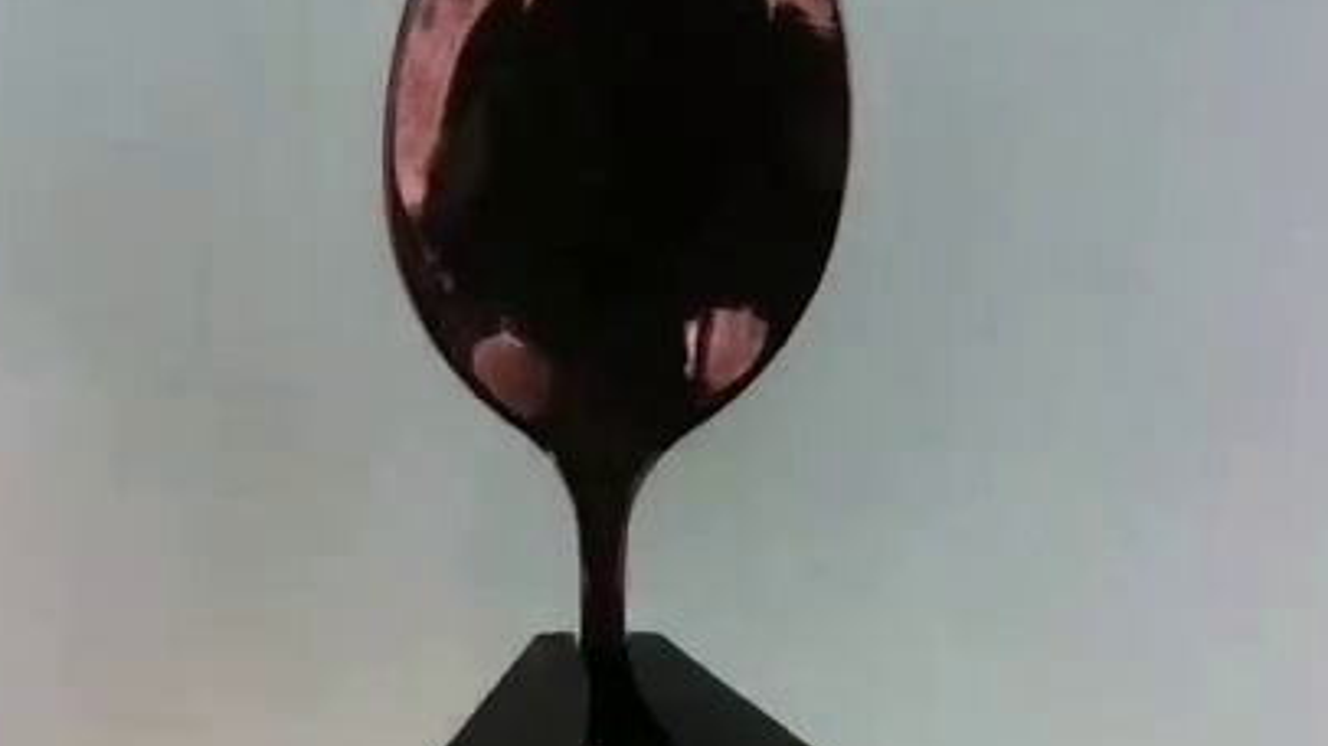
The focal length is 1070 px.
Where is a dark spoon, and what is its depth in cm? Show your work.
Position in the image: (616, 80)
Edges: (413, 299), (809, 299)
Apparent span = 809 - 413 = 396 px
Physical span ~ 3.4 cm
Depth = focal length * physical span / apparent span = 1070 * 3.4 / 396 = 9.2 cm
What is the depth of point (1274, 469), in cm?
12.2
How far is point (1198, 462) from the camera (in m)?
0.122
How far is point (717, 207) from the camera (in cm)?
8.8
